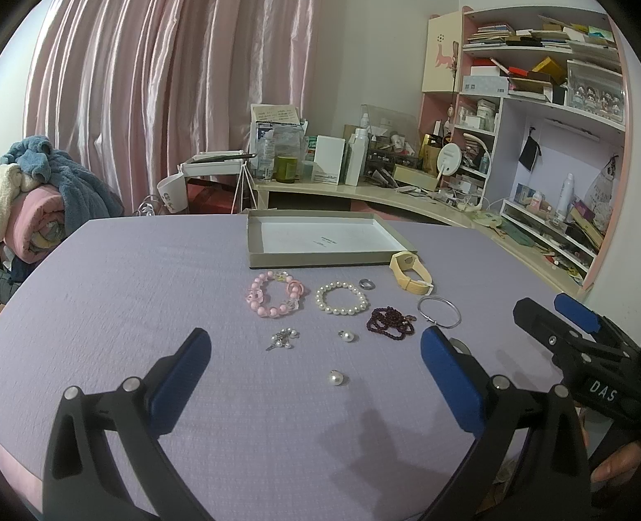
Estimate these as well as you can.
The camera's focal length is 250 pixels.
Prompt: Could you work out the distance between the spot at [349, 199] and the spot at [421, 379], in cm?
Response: 89.5 centimeters

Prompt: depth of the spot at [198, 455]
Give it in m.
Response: 0.136 meters

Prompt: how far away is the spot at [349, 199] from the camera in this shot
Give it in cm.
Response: 104.2 centimeters

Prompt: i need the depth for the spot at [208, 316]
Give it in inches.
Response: 10.8 inches

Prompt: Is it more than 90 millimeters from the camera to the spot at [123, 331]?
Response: Yes

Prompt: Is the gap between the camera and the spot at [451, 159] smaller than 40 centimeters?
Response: No

